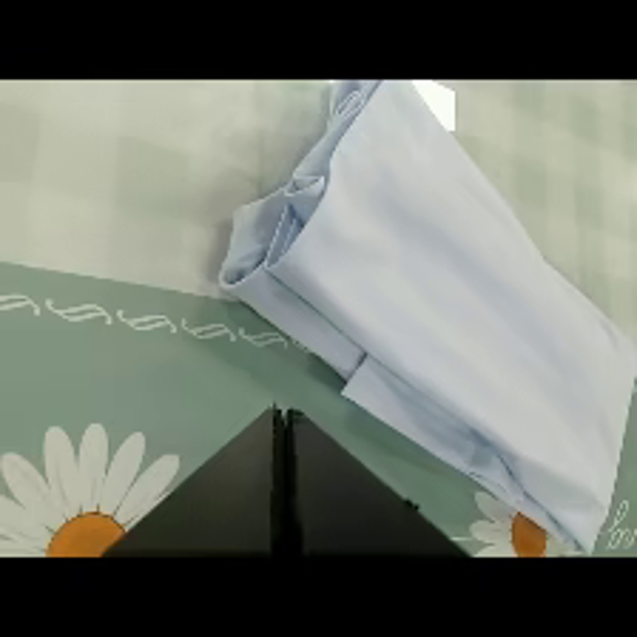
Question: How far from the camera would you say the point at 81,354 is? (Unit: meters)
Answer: Approximately 0.330 meters

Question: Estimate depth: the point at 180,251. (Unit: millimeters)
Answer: Approximately 367 millimeters

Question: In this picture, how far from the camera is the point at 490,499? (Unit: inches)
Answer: Approximately 18.5 inches

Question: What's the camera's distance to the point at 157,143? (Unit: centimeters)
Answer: Approximately 36.9 centimeters

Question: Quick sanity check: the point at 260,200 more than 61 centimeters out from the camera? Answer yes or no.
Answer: No

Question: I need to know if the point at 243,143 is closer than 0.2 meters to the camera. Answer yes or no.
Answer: No

